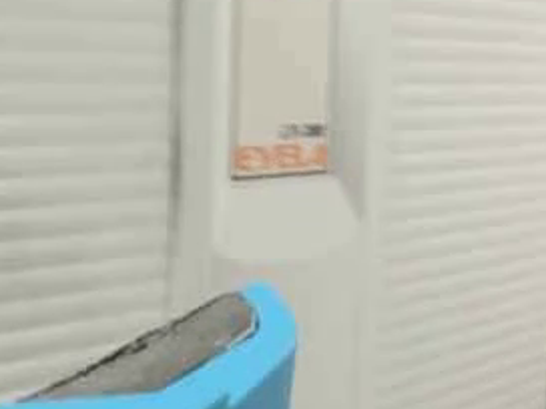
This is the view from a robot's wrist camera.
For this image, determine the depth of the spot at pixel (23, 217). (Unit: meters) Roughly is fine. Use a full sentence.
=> Looking through the camera, the spot at pixel (23, 217) is about 0.19 m away.
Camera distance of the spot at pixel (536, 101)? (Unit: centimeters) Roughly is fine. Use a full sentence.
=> From the viewpoint of this photo, the spot at pixel (536, 101) is 30 cm away.
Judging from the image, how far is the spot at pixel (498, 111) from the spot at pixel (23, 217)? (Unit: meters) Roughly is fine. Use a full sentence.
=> The straight-line distance between the spot at pixel (498, 111) and the spot at pixel (23, 217) is 0.16 m.
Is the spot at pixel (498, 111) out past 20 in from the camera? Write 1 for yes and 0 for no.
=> 0
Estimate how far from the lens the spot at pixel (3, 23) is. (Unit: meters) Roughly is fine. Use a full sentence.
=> Seen from the camera, the spot at pixel (3, 23) lies at a depth of 0.18 m.
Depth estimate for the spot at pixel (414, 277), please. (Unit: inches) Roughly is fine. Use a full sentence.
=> In this image, the depth of the spot at pixel (414, 277) is roughly 11 in.
